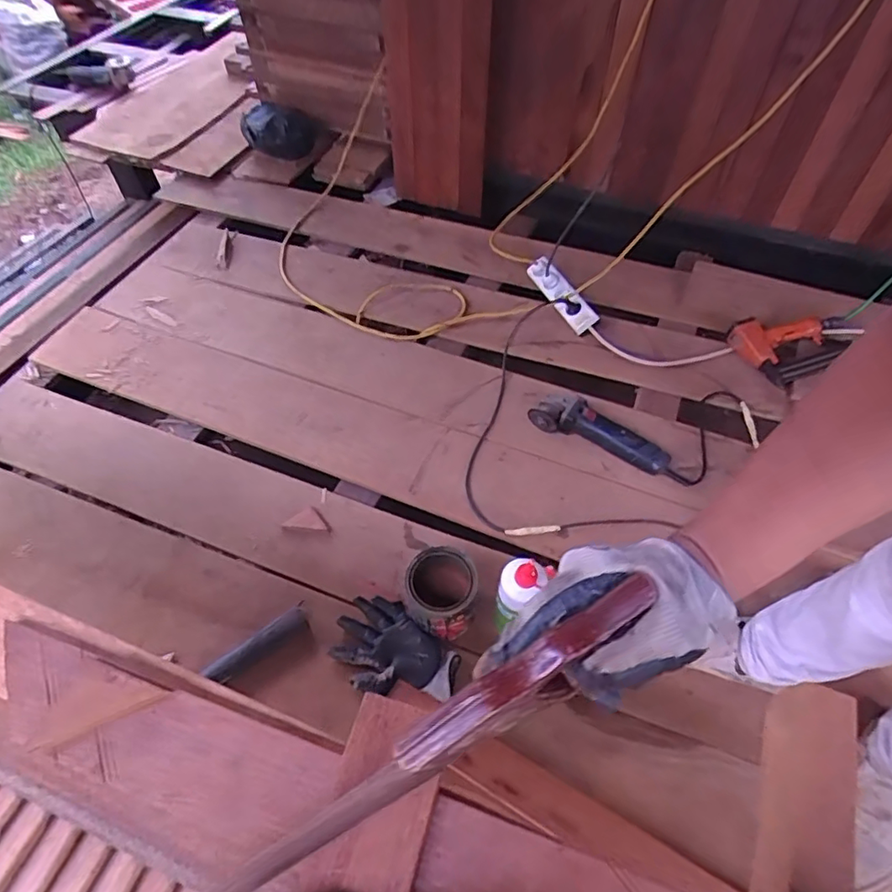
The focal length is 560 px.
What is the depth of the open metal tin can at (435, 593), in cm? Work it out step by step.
Opposite edges: (440, 545), (440, 639)
Physical span ≈ 14.9 cm
Span in pixels = 639 − 545 = 94 px
Depth = focal length × physical span / span in pixels = 560 × 14.9 / 94 = 88.8 cm
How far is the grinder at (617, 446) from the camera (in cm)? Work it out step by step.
Opposite edges: (527, 417), (689, 482)
Physical span ≈ 34.8 cm
Span in pixels = √((689 − 527)² + (482 − 417)²) = 175 px
Depth = focal length × physical span / span in pixels = 560 × 34.8 / 175 = 111.4 cm
